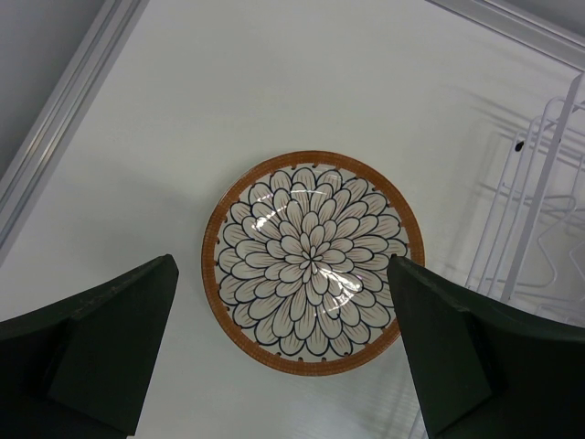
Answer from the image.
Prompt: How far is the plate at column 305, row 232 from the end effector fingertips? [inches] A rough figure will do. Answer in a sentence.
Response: From the fingertips, the distance to the plate comes to 8 inches.

